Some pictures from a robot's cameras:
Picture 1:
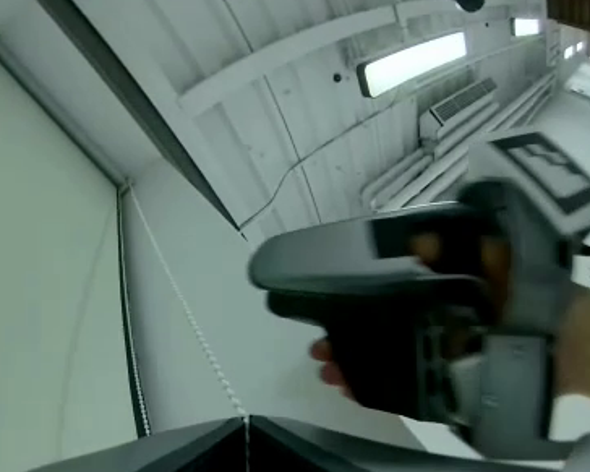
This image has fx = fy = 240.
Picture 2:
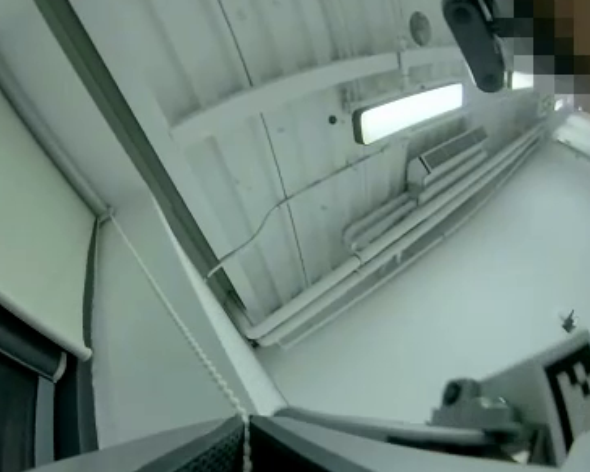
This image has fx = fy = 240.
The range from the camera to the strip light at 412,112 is 1.45 m.
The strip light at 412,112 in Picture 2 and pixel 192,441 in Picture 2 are 1.78 m apart.
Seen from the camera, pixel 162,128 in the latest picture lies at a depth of 0.88 m.
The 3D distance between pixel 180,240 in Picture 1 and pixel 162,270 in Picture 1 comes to 0.08 m.
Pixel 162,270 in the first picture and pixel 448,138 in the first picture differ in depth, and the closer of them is pixel 162,270 in the first picture.
